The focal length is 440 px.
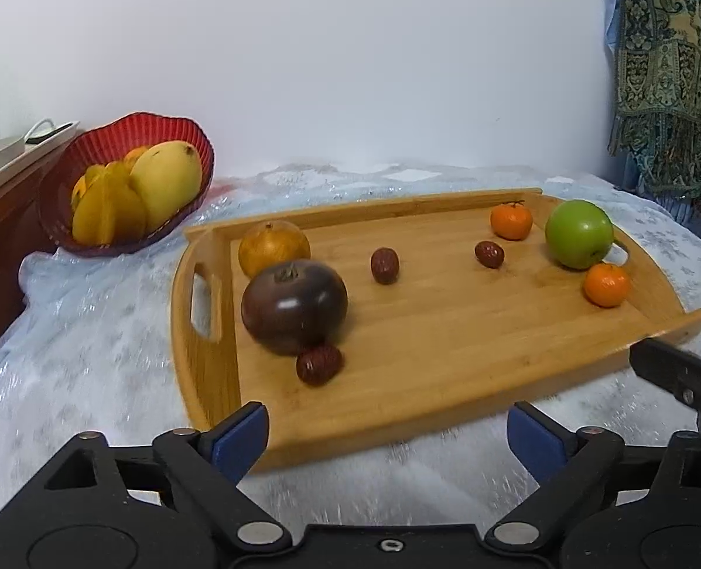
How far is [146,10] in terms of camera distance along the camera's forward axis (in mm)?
504

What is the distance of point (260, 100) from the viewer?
0.61 m

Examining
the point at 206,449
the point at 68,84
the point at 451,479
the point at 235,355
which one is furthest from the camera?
the point at 68,84

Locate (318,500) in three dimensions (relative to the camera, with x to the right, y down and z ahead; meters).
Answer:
(-0.017, 0.103, 0.192)

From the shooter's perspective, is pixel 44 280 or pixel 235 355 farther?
pixel 44 280

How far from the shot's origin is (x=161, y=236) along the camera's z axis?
1.312ft

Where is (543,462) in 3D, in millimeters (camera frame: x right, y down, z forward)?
(50, 47, 100)

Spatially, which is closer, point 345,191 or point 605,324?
point 605,324

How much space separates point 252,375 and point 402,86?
1.789ft

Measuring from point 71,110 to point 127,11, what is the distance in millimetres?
179

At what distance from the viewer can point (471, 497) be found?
0.19 meters

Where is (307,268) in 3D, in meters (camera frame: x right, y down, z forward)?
(-0.025, -0.009, 0.260)

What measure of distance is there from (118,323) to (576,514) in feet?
1.09

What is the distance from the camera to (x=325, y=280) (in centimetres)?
25.6

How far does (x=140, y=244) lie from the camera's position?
39.0cm

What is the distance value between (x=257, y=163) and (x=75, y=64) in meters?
0.36

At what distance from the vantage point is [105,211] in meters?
0.36

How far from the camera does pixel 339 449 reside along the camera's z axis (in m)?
0.20

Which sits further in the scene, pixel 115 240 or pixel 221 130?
pixel 221 130

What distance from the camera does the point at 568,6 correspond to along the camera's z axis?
567mm

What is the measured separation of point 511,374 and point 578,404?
0.06 m

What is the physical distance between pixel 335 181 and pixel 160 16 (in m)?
0.38

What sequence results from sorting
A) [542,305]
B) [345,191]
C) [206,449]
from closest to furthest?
[206,449] < [542,305] < [345,191]
